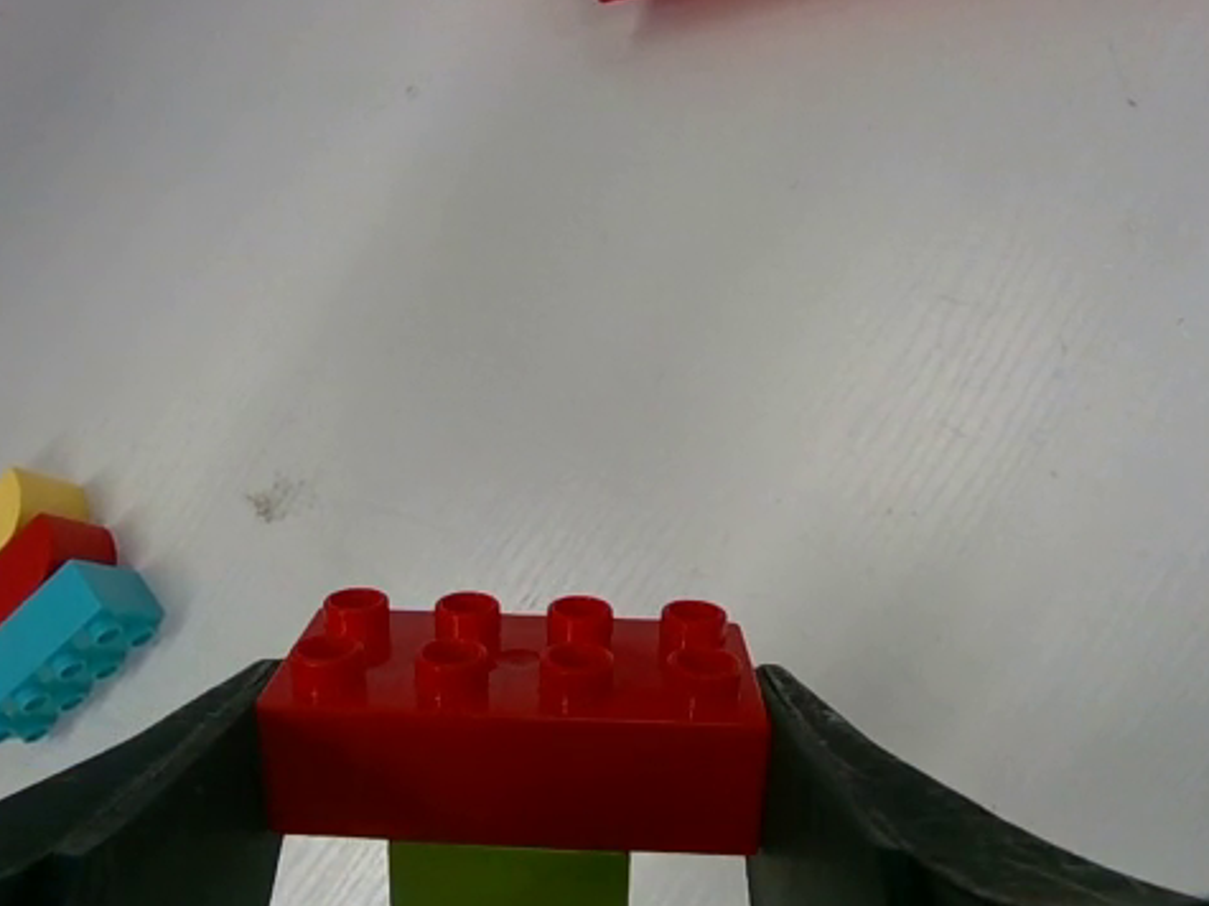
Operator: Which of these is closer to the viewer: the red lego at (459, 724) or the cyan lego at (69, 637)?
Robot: the red lego
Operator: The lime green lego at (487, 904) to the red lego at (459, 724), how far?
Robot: 2.7cm
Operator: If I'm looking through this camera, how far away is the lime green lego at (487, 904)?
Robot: 12.9cm
